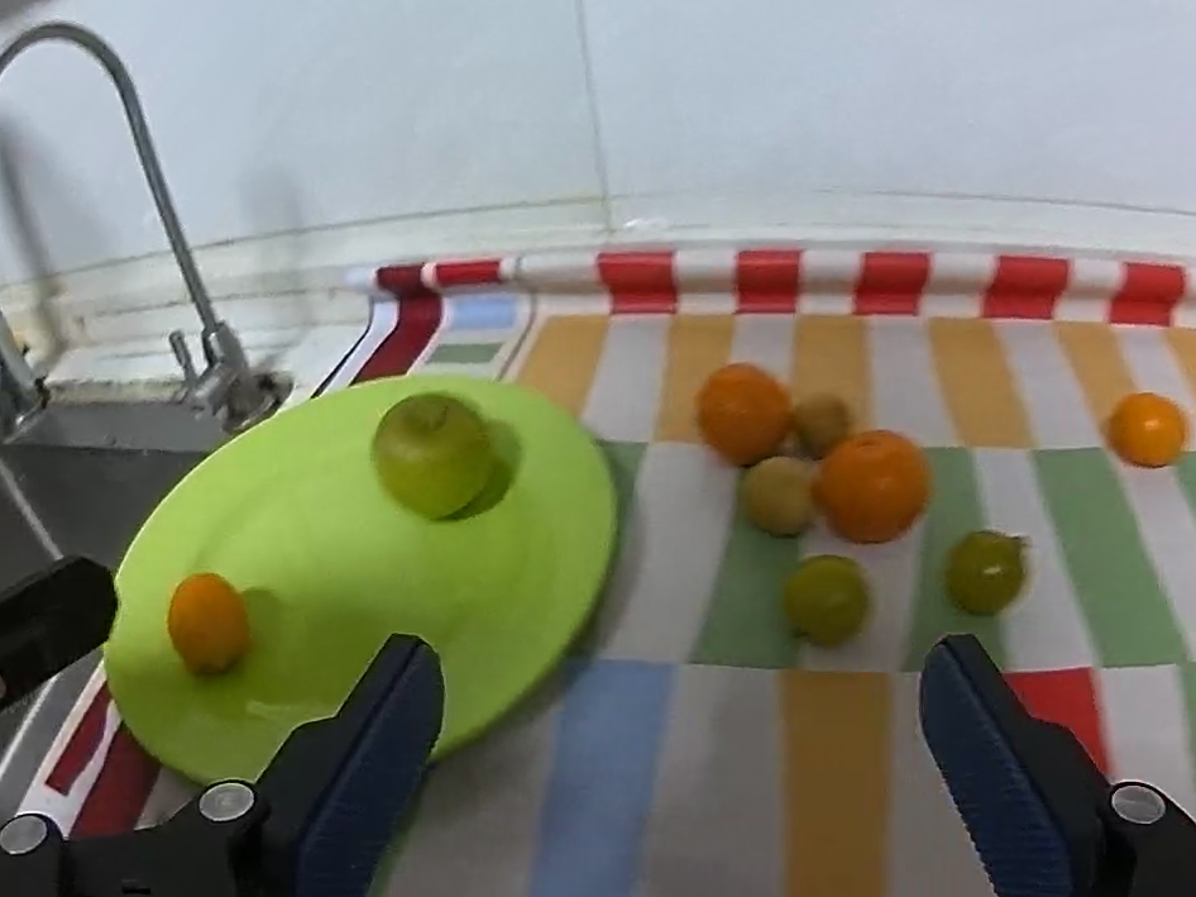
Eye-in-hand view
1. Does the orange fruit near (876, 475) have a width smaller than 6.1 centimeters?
yes
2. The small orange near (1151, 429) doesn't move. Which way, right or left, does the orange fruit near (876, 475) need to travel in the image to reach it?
right
